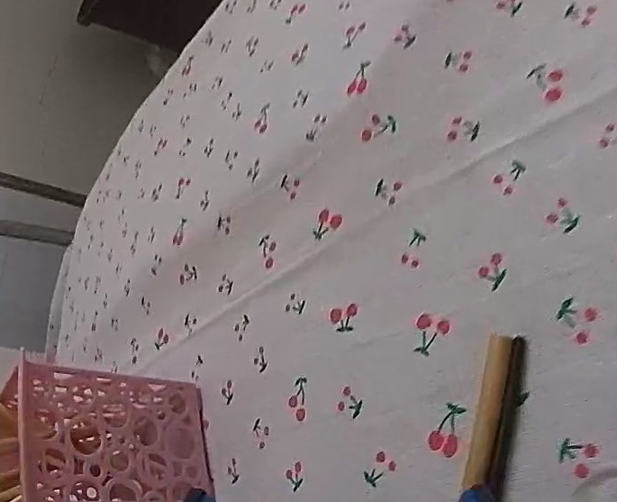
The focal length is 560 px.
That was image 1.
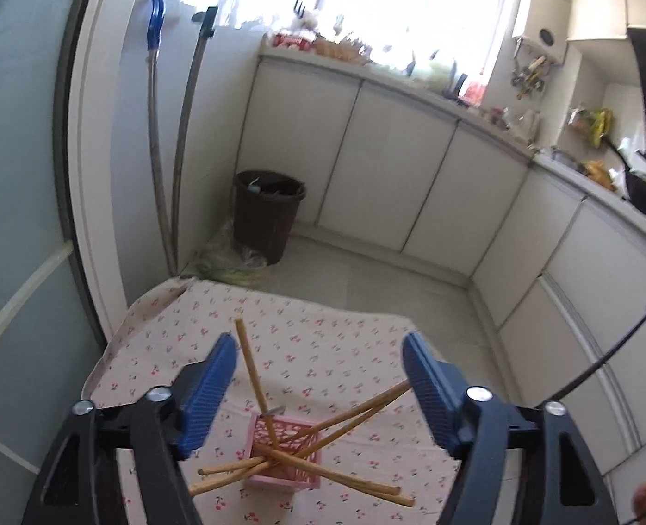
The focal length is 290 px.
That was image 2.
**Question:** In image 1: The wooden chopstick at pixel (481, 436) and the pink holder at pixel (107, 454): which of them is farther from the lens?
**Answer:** pink holder

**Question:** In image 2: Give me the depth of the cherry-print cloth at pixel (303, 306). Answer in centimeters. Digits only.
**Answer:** 55.7

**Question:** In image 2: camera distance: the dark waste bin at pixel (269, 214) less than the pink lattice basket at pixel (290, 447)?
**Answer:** no

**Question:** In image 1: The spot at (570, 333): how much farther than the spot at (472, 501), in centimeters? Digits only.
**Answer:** 5.0

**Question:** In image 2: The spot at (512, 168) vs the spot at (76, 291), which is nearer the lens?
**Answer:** spot at (76, 291)

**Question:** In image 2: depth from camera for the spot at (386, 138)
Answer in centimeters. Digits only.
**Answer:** 101.0

